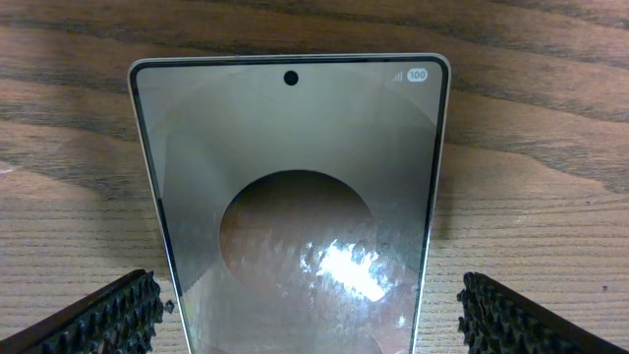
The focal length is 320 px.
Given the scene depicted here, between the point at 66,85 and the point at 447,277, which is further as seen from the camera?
the point at 447,277

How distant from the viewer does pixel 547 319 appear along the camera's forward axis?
6.8 centimetres

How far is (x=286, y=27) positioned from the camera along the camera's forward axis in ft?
0.258

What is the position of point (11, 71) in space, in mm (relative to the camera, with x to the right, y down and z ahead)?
(-74, -26, 77)

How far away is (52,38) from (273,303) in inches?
3.67

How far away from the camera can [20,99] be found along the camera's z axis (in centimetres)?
7.9

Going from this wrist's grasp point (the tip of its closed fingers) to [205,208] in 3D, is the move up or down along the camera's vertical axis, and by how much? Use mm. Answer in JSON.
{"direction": "up", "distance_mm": 25}

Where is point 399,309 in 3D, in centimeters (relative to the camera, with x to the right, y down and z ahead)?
(2.8, 4.5, 10.9)

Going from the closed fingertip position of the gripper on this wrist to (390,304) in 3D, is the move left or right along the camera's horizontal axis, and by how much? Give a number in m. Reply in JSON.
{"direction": "right", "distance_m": 0.026}

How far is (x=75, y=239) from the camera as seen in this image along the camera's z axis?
0.311ft

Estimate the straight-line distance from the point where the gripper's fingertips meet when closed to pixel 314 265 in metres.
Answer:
0.008

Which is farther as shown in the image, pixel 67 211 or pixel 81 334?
pixel 67 211

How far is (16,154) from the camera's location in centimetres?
8.4

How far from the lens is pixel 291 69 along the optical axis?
0.265ft

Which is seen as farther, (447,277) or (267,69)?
(447,277)

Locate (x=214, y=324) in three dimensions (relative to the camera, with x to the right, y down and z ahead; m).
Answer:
(-0.034, 0.049, 0.107)

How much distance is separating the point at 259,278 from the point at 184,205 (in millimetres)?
33

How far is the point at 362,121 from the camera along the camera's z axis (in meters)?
0.087

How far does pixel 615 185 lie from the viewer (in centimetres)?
10.1

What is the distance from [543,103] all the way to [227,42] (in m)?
0.088

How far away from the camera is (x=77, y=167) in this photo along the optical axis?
87 mm

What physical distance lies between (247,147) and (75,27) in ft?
0.159

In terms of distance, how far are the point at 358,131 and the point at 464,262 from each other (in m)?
0.061

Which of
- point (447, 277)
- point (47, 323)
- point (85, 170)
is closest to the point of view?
point (47, 323)

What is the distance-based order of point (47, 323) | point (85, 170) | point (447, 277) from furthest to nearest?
1. point (447, 277)
2. point (85, 170)
3. point (47, 323)

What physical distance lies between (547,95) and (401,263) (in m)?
0.064

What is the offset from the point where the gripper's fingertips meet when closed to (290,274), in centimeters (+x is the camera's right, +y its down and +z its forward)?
(-0.8, -0.3, 0.6)
